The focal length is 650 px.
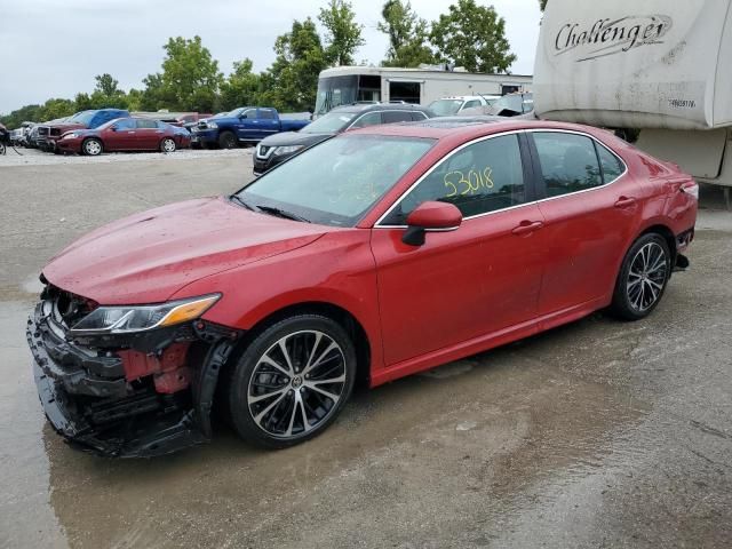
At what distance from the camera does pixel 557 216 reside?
4.19 metres

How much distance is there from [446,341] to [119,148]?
22.2 m

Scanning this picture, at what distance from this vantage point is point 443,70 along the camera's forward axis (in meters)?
23.5

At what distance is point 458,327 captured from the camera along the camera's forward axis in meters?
3.84

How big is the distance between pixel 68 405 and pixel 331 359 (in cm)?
128

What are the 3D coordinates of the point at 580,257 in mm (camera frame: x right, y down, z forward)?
(1443, -112, 4355)

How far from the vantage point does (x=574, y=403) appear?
3793 millimetres

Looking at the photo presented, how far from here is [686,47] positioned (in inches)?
321

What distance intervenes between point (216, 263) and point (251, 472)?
1.03 metres

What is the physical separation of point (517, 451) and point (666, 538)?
2.68 feet

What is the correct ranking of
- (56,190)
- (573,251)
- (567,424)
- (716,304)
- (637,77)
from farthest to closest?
(56,190), (637,77), (716,304), (573,251), (567,424)

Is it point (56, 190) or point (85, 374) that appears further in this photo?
point (56, 190)

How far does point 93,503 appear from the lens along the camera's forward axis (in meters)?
2.96

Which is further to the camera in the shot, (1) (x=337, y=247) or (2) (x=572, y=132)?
(2) (x=572, y=132)

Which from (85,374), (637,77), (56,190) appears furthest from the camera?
(56,190)

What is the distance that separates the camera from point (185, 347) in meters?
3.03

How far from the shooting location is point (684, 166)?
977 centimetres

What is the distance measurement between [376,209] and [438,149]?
60 centimetres

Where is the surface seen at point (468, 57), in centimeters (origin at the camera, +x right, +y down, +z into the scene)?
(650, -1376, 4109)

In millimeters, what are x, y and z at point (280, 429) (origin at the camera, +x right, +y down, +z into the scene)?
(-435, 790, 3301)

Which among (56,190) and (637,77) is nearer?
(637,77)

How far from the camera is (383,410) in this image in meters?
3.77

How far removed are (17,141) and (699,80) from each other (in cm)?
2957
